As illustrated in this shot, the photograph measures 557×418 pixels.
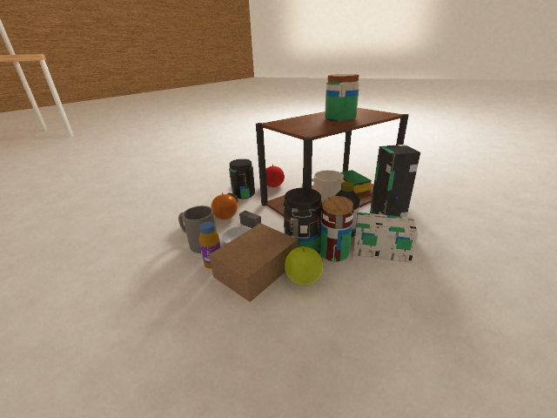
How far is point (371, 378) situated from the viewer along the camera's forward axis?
410 mm

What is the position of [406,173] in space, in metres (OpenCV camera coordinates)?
(0.314, -0.086, 0.687)

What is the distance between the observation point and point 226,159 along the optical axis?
1.289 meters

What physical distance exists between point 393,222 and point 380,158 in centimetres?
18.2

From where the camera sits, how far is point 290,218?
0.612 meters

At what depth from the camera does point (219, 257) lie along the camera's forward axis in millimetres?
569

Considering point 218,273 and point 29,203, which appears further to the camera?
point 29,203

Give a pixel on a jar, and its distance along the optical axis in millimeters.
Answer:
(242, 178), 892 millimeters

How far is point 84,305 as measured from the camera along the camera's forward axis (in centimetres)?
55.2

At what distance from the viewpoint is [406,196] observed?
0.719 metres

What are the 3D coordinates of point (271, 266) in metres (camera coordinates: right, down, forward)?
(-0.013, 0.116, 0.566)

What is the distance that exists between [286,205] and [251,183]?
0.333 m

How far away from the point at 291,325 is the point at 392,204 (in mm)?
416

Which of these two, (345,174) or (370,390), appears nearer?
(370,390)

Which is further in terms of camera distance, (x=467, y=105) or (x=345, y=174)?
(x=467, y=105)

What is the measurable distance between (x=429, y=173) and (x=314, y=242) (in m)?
0.680

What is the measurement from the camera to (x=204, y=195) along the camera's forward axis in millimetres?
967

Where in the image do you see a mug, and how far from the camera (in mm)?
(194,224), 644 mm

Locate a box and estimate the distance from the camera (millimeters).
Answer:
(252, 260), 556 millimeters

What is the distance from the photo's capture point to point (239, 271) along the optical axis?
0.531 metres
